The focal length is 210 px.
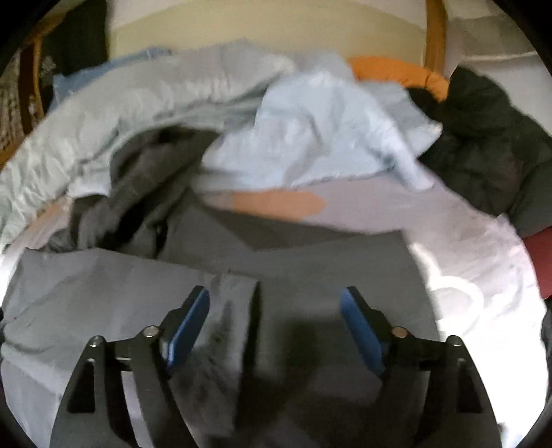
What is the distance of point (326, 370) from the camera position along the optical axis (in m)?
0.117

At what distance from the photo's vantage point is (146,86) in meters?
0.349

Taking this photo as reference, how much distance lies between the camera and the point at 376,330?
7.2 cm

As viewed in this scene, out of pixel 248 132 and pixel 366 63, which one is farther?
pixel 366 63

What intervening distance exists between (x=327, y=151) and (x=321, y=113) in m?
0.081

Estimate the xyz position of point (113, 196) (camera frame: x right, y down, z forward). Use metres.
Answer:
(-0.195, -0.043, 0.197)

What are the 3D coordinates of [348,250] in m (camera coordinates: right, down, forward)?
(0.067, 0.017, 0.188)

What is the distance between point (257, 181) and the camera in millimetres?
309

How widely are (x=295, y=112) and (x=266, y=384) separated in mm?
414

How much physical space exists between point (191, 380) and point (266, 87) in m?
0.551

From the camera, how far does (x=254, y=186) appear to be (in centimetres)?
31.1

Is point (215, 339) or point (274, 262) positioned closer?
point (215, 339)

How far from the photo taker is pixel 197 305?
0.093m

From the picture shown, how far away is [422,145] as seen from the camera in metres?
0.355

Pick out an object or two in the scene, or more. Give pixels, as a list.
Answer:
- black jacket [483,138]

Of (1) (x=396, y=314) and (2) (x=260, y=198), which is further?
(2) (x=260, y=198)

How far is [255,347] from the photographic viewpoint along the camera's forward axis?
5.23 inches

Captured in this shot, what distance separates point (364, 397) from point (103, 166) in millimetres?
583
